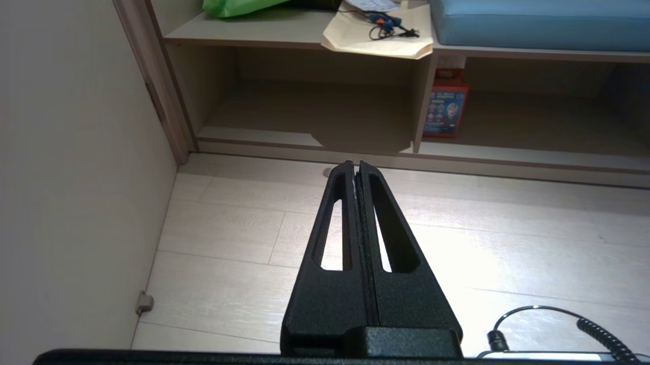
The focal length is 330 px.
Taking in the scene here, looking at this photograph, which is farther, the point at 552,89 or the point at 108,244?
the point at 552,89

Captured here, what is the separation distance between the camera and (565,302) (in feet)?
2.615

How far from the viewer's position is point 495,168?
110.6 centimetres

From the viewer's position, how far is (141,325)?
2.514ft

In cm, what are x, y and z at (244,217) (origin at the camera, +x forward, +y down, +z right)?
(100.9, 9.7, -25.0)

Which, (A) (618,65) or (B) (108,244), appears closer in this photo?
(B) (108,244)

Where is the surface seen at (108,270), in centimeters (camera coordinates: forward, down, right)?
(68.9, 17.9, -45.7)

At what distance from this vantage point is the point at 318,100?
137.8cm

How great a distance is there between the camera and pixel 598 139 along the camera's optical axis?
116.4 centimetres

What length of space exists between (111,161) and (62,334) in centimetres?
37.3

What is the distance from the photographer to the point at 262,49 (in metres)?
1.426

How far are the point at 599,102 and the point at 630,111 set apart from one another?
142 millimetres

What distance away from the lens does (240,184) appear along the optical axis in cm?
111.5

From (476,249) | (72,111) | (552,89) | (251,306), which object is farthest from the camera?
(552,89)

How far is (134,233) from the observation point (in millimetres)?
814

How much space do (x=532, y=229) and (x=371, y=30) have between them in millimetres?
744

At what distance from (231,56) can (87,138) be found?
90.1cm

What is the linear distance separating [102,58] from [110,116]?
0.442 feet

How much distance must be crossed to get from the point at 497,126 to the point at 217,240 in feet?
3.458

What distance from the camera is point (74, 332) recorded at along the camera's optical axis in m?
0.564

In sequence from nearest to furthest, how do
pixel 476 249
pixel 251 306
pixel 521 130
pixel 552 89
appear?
pixel 251 306 → pixel 476 249 → pixel 521 130 → pixel 552 89

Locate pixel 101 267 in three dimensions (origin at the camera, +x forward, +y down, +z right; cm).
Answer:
(66.4, 16.7, -45.6)

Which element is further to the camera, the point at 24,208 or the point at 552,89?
the point at 552,89
